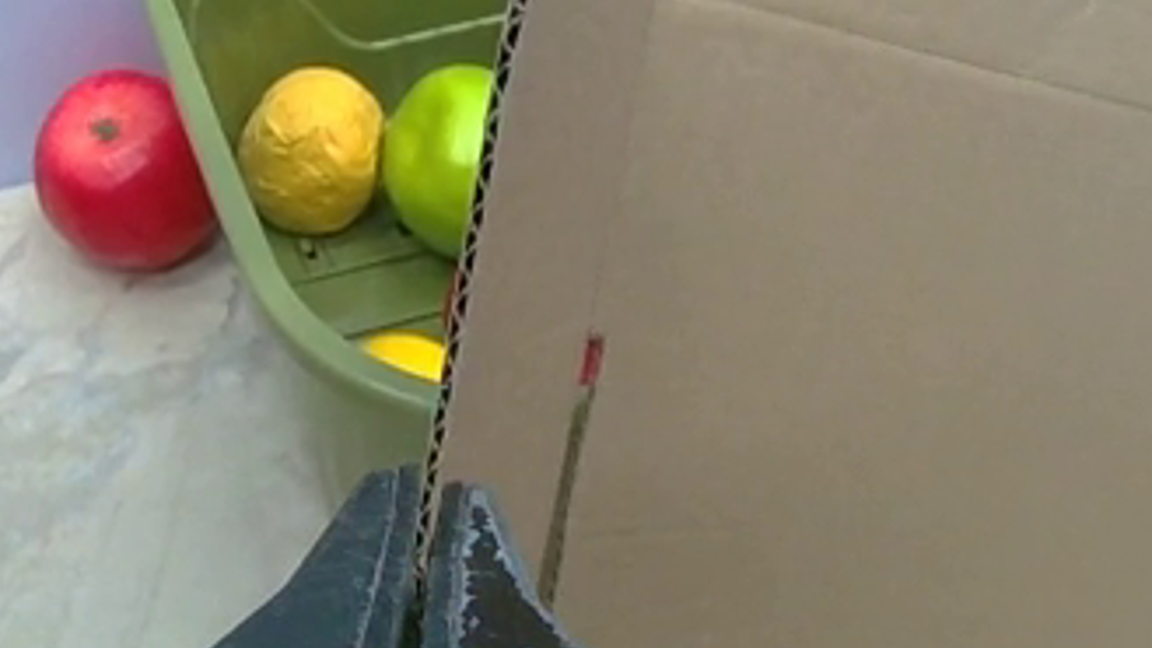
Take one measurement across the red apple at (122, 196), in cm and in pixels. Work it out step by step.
True size ≈ 7.6 cm
Edge pixels: (81, 83), (149, 267)
Size in pixels = √((149 − 81)² + (267 − 83)²) = 196 px
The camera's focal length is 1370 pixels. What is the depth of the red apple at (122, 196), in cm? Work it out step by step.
Depth = focal length × true size ÷ size in pixels = 1370 × 7.6 ÷ 196 = 53.1 cm
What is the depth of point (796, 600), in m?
0.286
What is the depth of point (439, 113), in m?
0.503
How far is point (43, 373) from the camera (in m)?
0.529
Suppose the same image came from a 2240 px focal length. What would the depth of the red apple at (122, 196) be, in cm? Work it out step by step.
Depth = focal length × true size ÷ size in pixels = 2240 × 7.6 ÷ 196 = 86.9 cm
